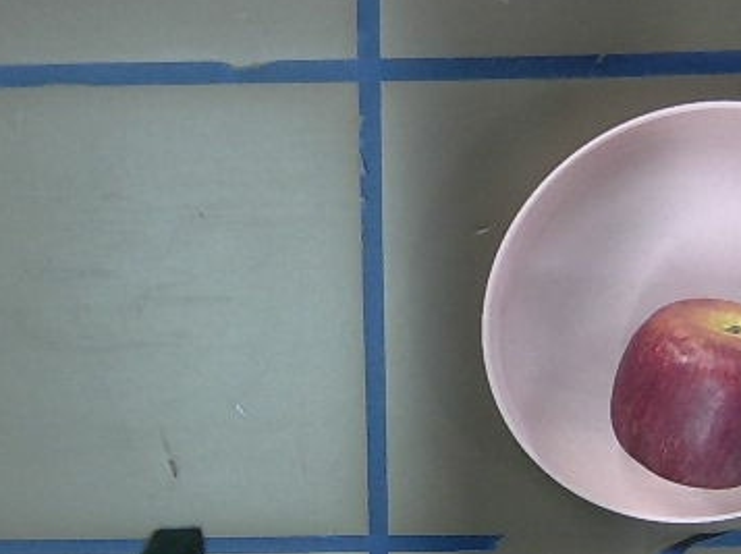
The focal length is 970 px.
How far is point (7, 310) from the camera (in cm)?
45.8
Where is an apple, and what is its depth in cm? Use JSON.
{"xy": [706, 391], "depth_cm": 38.7}
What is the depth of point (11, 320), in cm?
46.0
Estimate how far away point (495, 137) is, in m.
0.433
